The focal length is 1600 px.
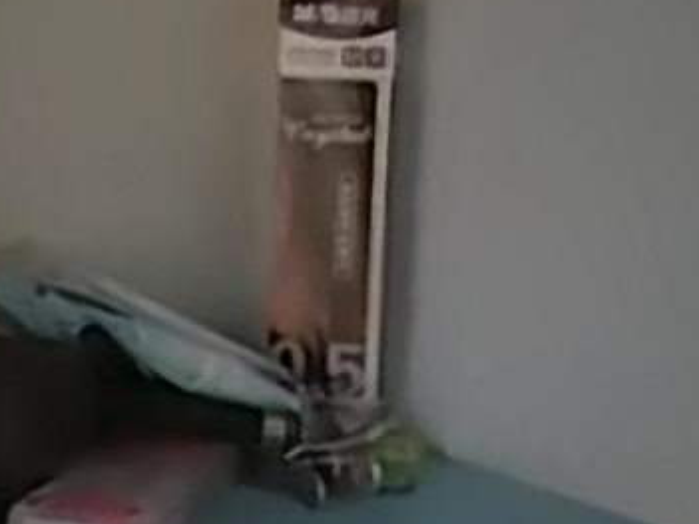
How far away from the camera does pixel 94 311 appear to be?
0.54 m

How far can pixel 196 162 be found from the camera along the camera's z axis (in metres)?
0.67

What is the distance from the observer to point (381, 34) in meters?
0.62

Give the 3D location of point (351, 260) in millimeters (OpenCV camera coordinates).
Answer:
(1, -1, 632)

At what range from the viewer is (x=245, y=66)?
0.66 metres

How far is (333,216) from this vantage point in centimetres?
63.0

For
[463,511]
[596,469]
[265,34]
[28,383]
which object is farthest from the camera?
[596,469]

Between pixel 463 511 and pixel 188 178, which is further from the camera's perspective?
pixel 188 178

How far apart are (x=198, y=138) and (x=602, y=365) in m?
0.21

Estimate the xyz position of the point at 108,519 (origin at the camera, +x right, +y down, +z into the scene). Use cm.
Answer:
(-7.1, 7.6, 46.8)

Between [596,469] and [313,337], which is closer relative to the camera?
[313,337]

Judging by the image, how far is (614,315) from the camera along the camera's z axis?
726mm

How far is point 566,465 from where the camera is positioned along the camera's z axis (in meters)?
0.75

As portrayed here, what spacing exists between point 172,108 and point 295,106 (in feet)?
0.21

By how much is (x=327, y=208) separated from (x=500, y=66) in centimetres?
13.6

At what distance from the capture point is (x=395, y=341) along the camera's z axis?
0.66 metres

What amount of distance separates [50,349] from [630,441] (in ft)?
1.05

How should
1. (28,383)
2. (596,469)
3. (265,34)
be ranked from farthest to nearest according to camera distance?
1. (596,469)
2. (265,34)
3. (28,383)

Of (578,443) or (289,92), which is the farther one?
(578,443)

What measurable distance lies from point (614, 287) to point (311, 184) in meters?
0.17

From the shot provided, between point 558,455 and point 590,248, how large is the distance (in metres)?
0.10

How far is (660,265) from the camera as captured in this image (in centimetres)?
71.0

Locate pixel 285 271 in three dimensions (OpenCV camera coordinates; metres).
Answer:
(-0.025, 0.004, 0.635)
